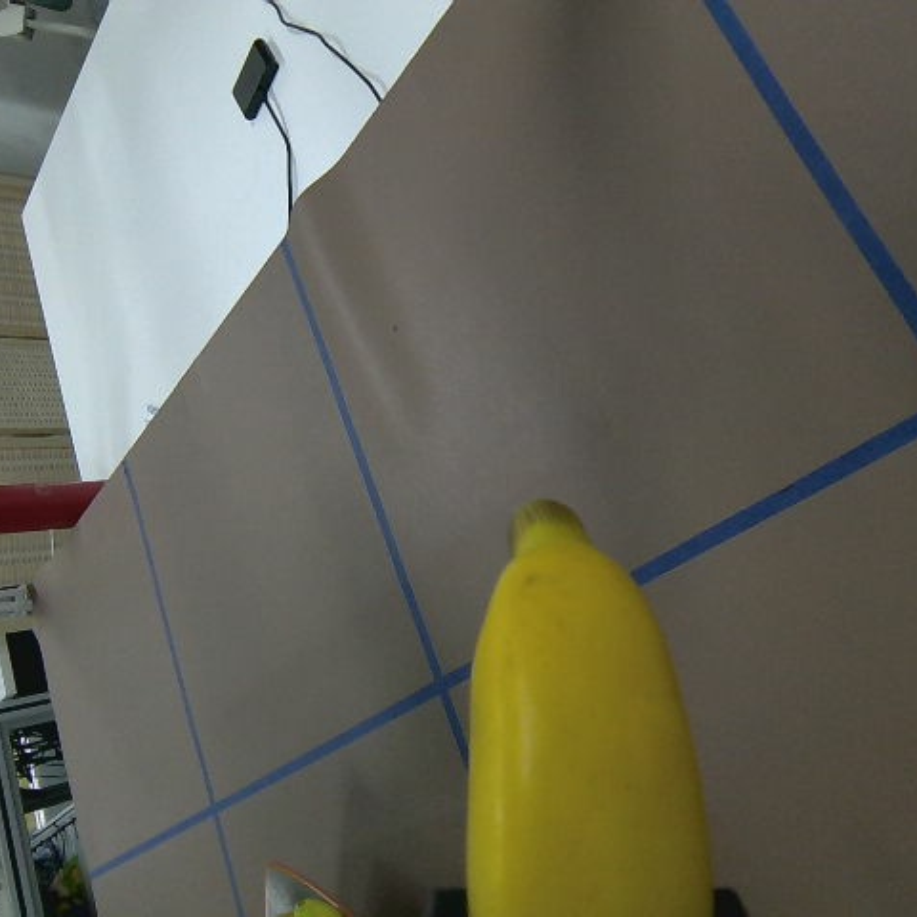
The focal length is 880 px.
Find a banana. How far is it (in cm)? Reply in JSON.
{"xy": [585, 784], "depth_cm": 11.2}
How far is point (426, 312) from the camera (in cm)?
62.5
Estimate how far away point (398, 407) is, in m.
0.652
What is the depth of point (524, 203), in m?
0.555
